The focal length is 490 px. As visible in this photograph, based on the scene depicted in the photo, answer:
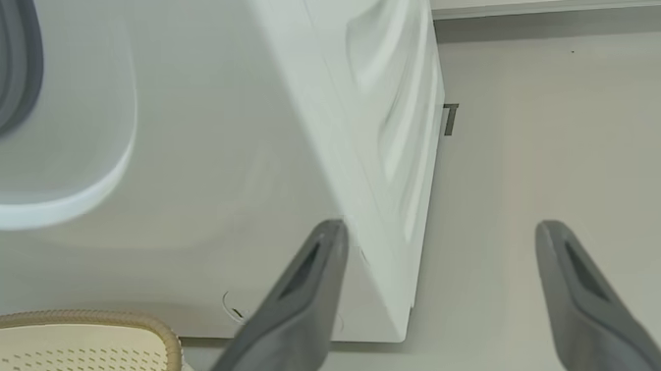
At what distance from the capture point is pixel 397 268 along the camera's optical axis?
1.427 ft

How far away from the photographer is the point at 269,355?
0.073 metres

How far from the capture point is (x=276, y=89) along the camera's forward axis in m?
0.260

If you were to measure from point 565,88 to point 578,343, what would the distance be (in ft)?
2.319

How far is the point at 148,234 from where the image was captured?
0.389 meters

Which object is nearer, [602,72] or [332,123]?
[332,123]

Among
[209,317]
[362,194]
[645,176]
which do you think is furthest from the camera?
[645,176]

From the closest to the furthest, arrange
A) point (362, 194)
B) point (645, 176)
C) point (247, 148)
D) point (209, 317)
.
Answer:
point (247, 148), point (362, 194), point (209, 317), point (645, 176)

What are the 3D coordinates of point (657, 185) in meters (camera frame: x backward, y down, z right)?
(-0.513, 0.001, 0.390)

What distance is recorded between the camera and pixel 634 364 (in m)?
0.061

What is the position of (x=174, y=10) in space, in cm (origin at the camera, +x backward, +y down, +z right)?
(-23.8, -8.1, -7.0)

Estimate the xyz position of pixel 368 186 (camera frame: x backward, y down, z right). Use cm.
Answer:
(-36.4, 0.1, 3.0)

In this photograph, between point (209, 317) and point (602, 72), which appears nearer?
point (209, 317)

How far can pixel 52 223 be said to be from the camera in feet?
1.328

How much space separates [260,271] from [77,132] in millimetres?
160

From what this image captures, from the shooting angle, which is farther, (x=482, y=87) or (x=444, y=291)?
(x=482, y=87)

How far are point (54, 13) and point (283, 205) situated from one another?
0.534ft

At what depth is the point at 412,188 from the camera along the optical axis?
49.7cm

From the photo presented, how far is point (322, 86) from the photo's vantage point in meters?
0.292

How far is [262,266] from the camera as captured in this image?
392 millimetres

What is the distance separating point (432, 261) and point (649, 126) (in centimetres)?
35.7

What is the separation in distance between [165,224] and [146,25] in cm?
16.7

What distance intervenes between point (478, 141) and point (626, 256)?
258 millimetres
